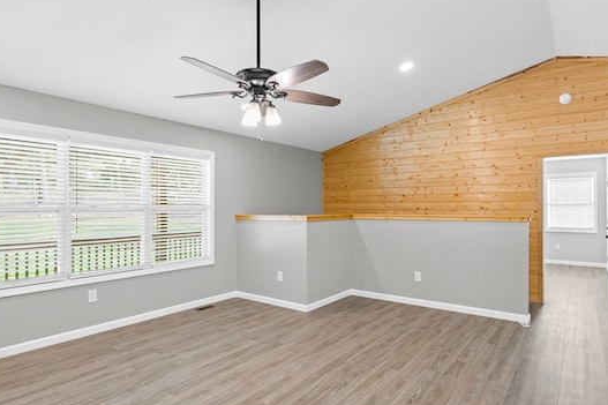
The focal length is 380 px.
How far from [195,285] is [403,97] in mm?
3805

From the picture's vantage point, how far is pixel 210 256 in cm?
515

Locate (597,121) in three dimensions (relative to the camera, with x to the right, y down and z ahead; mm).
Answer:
(3647, -1005, 4727)

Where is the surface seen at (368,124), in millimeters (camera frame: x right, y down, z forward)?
(1033, -1257, 6054)

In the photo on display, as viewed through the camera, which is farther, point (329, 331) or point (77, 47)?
point (329, 331)

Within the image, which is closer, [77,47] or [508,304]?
[77,47]

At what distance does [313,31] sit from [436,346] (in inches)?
122

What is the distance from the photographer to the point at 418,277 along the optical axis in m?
5.00

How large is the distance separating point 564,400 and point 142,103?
14.9 ft

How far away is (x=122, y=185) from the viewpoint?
4245 mm

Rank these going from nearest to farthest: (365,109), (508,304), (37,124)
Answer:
(37,124), (508,304), (365,109)

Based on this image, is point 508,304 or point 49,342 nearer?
point 49,342

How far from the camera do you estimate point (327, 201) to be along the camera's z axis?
7133 millimetres

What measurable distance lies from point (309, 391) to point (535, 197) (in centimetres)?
416

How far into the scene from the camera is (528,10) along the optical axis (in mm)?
3577

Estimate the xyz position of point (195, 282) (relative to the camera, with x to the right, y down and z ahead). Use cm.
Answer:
(-142, 104, 492)

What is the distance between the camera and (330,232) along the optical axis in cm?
512

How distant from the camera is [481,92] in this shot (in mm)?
5487

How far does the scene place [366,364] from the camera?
10.4ft

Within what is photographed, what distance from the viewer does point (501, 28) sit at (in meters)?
3.83

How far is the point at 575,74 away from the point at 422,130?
202 centimetres

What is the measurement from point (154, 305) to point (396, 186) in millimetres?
4063

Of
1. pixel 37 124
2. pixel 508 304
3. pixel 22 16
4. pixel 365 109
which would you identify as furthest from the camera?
pixel 365 109
